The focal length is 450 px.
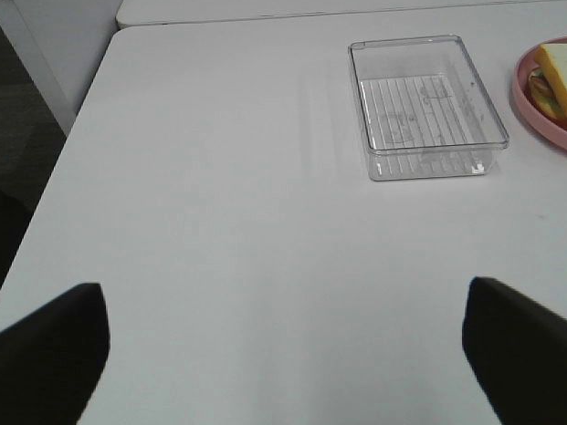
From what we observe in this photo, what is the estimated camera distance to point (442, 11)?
659 mm

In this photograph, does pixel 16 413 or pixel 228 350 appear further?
pixel 228 350

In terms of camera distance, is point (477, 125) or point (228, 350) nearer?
point (228, 350)

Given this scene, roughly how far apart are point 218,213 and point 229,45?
1.005 ft

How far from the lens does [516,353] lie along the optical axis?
0.327 ft

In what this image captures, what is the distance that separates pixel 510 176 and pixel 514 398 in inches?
16.20

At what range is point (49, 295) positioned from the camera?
1.340ft

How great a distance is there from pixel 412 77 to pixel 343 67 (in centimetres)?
8.9

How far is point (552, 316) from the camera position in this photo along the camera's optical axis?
98mm

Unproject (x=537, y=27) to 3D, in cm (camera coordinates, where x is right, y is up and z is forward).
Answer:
(35.2, 25.7, 61.9)

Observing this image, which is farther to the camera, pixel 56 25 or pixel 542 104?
pixel 56 25

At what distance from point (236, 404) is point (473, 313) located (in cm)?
26.7

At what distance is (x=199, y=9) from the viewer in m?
0.708

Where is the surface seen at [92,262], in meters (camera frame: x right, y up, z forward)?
(-0.178, -0.046, 0.427)

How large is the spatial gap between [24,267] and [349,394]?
0.314 m

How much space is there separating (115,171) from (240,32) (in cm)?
29.9

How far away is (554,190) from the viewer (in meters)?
0.447

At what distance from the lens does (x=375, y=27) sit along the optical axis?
0.645m

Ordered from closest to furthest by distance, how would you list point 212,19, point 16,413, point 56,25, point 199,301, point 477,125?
point 16,413
point 199,301
point 477,125
point 56,25
point 212,19

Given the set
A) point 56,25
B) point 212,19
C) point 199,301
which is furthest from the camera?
point 212,19

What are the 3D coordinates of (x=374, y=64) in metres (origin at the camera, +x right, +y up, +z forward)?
(0.114, 0.185, 0.556)

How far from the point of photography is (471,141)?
0.495 metres

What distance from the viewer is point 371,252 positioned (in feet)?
1.365
